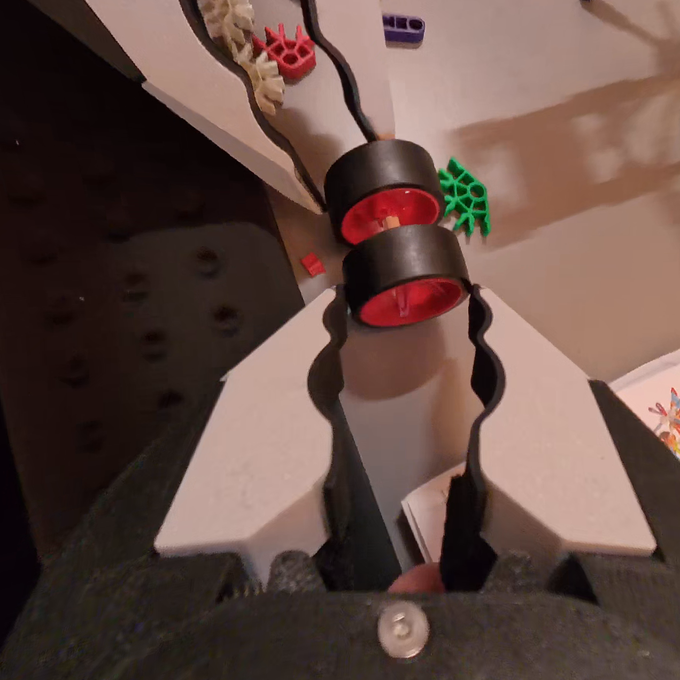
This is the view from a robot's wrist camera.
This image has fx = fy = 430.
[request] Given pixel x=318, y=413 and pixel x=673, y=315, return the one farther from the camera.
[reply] Pixel x=673, y=315.
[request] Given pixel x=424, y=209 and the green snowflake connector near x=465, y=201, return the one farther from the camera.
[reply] The green snowflake connector near x=465, y=201.
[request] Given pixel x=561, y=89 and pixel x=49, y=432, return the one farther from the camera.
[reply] Pixel x=561, y=89.
